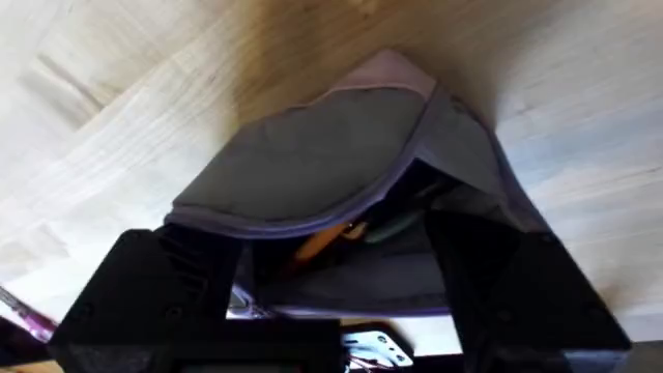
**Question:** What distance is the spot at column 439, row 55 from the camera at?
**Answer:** 18.1 cm from the camera.

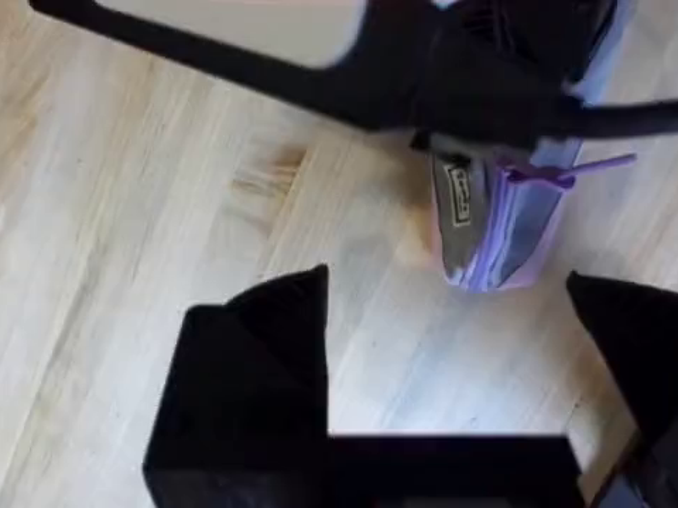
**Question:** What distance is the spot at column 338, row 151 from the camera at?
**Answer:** 37.9 cm from the camera.

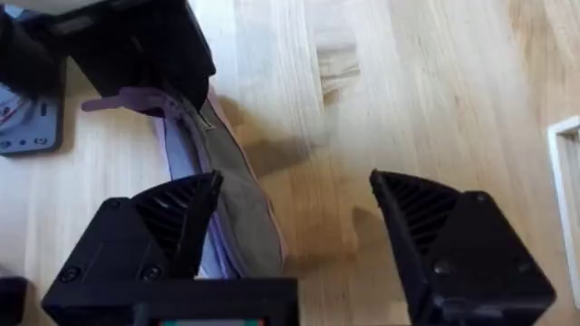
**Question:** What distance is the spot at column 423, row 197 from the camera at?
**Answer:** 15.2 cm from the camera.

